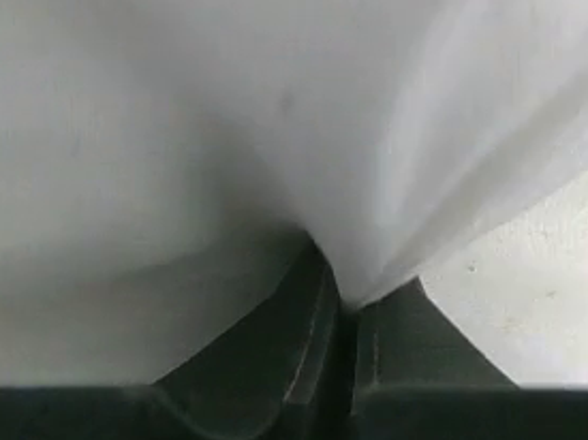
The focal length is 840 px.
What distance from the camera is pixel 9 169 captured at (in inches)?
6.84

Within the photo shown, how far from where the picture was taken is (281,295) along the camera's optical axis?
111mm

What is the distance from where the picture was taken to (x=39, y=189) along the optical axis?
173 millimetres

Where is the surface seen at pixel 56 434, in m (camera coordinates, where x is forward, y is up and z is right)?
(0.034, -0.008, -0.009)

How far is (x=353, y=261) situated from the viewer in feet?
0.402

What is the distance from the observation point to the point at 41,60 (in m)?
0.170

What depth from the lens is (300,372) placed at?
8.6 centimetres

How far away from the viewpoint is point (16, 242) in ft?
0.576

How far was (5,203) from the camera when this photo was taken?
0.573 feet

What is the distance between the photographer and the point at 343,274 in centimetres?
11.8
